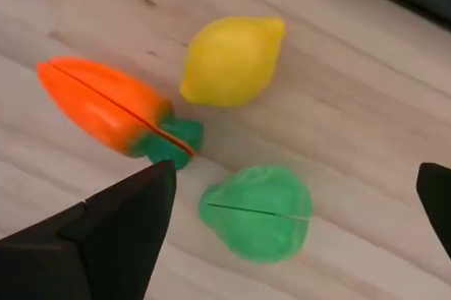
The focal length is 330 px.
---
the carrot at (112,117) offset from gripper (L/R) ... Left by 83 millimetres
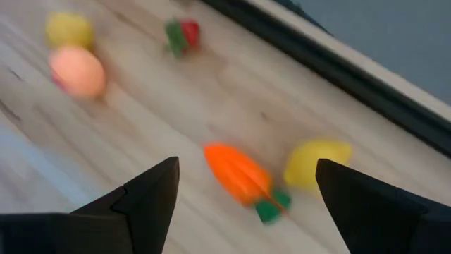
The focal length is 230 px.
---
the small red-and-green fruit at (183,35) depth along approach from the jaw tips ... 155 millimetres
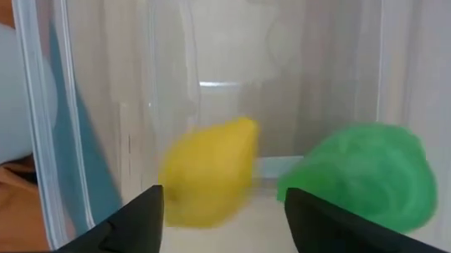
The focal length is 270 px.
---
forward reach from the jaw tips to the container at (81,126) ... 79 millimetres
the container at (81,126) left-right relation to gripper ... Left
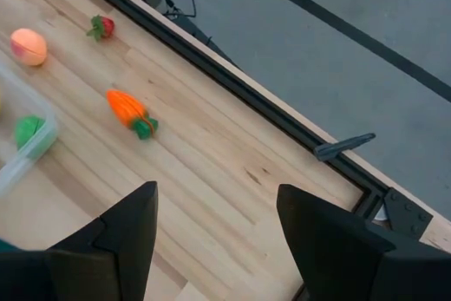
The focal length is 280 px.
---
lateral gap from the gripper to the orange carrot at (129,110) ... Left by 93 millimetres
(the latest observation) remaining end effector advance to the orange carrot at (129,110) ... 294 millimetres
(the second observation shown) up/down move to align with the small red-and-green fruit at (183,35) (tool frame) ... Up by 63 millimetres
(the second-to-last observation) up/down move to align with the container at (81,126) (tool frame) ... Up by 9 millimetres
